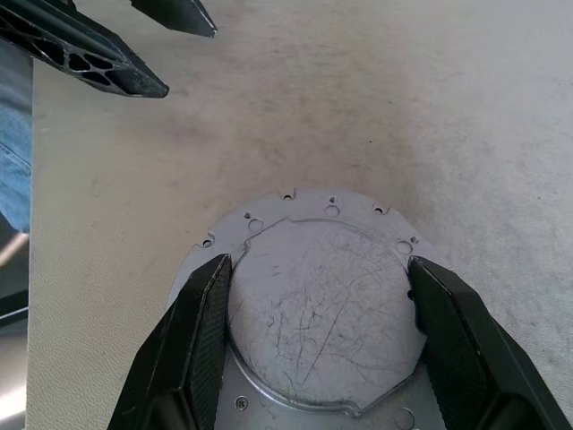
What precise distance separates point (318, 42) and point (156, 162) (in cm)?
15.0

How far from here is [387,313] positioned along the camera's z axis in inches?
3.73

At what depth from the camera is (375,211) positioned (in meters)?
0.119

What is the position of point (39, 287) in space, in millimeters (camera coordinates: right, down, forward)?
(-95, 29, 136)

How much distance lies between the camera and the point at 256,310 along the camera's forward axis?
0.096 metres

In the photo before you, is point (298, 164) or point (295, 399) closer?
point (295, 399)

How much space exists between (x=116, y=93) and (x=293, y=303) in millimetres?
132

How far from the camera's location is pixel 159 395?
0.060 meters

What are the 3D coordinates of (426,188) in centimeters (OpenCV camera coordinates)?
(6.9, -1.2, 17.1)

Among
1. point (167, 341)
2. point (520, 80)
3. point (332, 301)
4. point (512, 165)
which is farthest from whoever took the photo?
point (520, 80)

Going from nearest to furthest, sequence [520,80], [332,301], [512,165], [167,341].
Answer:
1. [167,341]
2. [332,301]
3. [512,165]
4. [520,80]

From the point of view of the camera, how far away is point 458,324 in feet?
0.248

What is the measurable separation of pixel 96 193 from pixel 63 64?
0.185 ft

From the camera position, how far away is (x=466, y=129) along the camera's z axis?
197 millimetres

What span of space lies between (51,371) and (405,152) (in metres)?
0.179

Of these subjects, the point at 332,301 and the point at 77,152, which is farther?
the point at 77,152

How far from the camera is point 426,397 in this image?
0.086 m

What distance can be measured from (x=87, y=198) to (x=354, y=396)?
144mm

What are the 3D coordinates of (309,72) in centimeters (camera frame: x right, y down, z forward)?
(1.7, -9.1, 22.9)

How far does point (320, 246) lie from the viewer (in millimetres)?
107

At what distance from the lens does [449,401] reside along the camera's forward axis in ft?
0.249

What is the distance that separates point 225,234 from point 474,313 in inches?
2.87

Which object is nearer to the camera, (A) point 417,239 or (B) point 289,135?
(A) point 417,239
